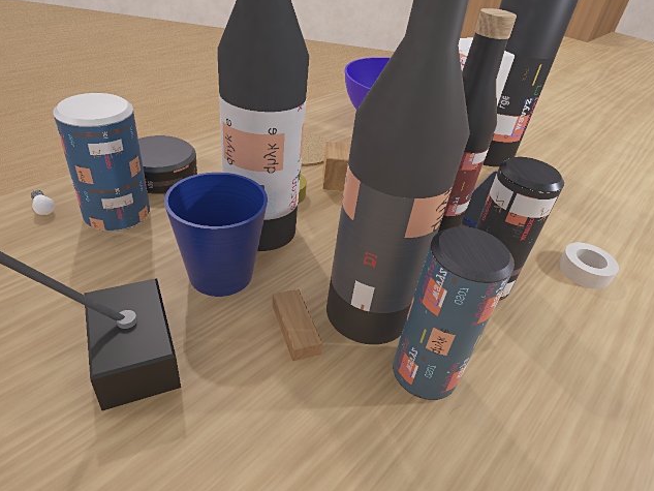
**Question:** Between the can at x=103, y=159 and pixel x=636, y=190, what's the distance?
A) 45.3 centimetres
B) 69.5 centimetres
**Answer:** B) 69.5 centimetres

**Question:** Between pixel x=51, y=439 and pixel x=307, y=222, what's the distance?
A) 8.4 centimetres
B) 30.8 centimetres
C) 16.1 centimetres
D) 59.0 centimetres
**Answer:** B) 30.8 centimetres

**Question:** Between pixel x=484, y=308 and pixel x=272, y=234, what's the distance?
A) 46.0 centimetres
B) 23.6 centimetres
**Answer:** B) 23.6 centimetres

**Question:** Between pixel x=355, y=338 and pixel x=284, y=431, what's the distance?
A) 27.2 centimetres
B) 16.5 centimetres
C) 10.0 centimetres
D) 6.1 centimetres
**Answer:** C) 10.0 centimetres

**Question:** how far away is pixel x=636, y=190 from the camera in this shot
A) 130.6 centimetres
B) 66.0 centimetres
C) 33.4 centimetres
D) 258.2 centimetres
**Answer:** B) 66.0 centimetres

